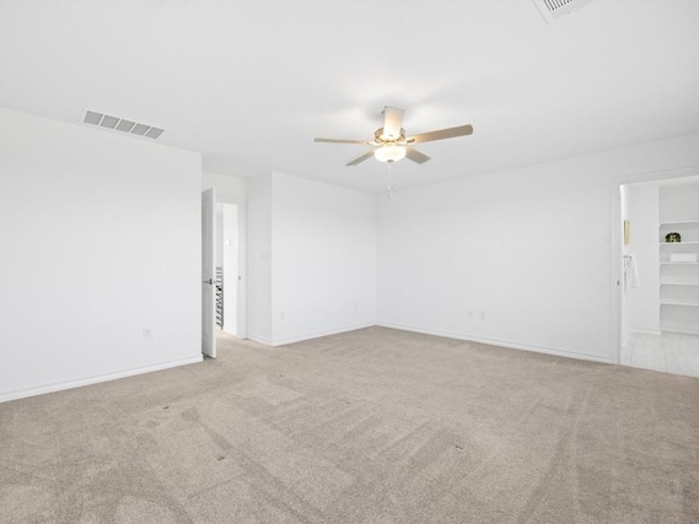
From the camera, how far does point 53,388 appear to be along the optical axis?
10.1ft

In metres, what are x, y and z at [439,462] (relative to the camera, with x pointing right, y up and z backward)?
(0.54, -1.22, -2.09)

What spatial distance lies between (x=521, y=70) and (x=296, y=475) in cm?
299

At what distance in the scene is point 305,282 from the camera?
5478mm

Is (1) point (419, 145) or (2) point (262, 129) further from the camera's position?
(1) point (419, 145)

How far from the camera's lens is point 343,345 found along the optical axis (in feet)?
16.6

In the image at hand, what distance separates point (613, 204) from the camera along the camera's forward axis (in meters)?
4.18

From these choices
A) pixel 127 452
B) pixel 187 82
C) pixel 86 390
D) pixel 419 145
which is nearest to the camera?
pixel 127 452

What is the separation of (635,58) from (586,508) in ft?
8.89

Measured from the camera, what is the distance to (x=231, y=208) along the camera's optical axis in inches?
226

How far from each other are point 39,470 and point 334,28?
3.07 metres

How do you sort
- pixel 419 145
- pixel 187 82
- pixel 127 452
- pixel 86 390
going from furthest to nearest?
pixel 419 145 → pixel 86 390 → pixel 187 82 → pixel 127 452

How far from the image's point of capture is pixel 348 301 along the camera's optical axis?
6.19 metres

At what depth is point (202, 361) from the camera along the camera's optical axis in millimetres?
4130

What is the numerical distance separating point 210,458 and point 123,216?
271cm

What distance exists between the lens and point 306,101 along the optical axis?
9.27 feet

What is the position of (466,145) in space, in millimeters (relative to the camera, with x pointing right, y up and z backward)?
(1336, 1343, -3973)

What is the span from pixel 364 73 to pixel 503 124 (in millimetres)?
1686

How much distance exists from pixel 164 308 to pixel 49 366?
1096 millimetres

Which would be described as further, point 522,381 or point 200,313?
point 200,313

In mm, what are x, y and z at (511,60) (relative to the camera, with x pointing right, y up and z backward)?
(1070, 1335, -2297)

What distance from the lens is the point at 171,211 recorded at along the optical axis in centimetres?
391

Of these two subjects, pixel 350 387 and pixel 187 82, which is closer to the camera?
pixel 187 82
